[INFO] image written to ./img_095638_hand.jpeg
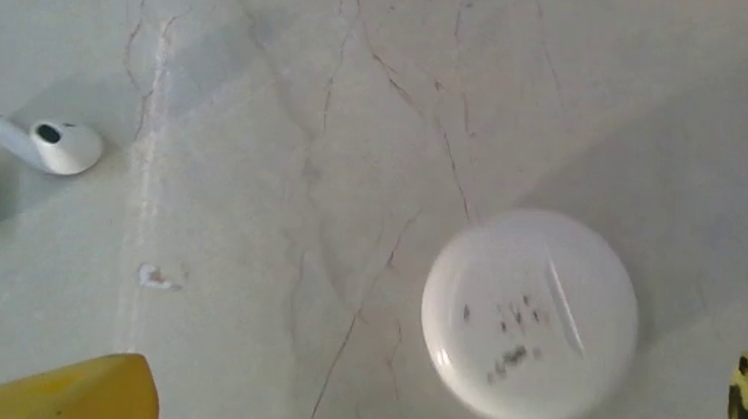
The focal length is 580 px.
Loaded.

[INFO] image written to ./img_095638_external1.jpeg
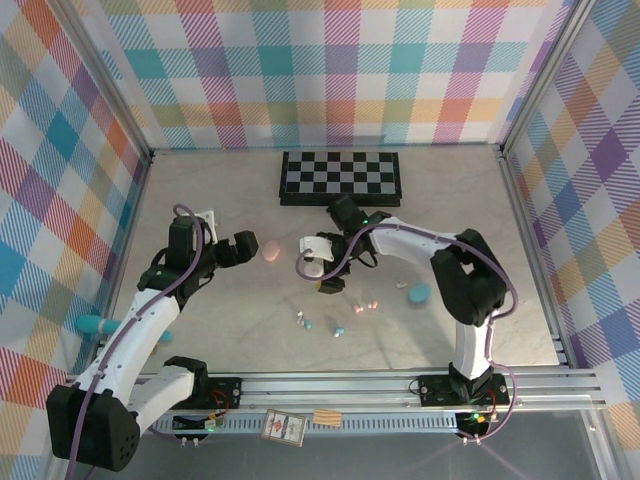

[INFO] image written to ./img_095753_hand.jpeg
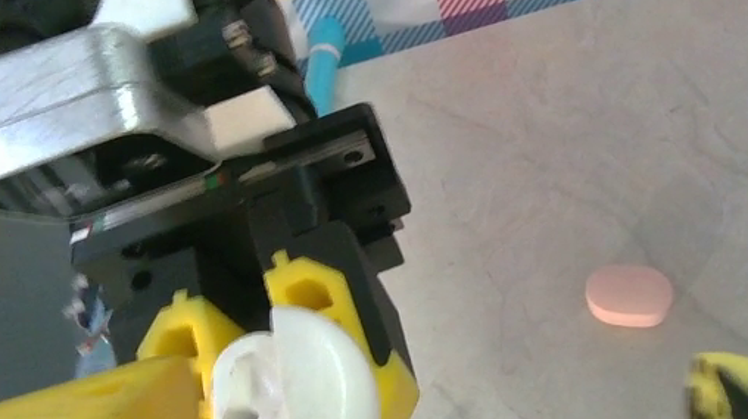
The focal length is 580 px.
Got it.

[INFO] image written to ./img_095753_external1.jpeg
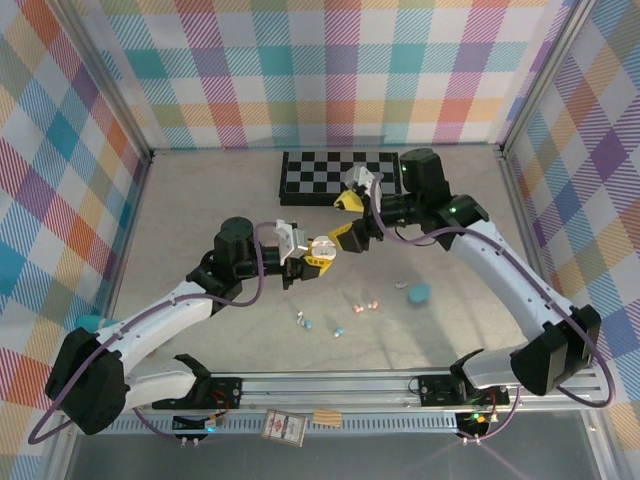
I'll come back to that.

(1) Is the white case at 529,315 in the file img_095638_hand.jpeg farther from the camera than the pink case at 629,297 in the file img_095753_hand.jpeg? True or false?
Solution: False.
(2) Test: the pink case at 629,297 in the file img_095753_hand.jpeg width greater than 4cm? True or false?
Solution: True.
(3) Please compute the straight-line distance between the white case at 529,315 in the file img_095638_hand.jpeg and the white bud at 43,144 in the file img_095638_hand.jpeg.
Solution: 12.4cm.
